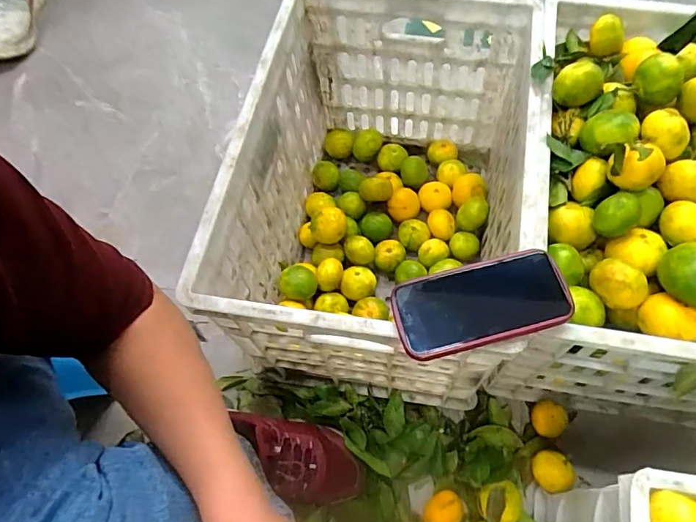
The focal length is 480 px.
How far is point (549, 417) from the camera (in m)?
0.69
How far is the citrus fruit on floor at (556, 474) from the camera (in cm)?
67.3
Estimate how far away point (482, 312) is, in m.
0.46
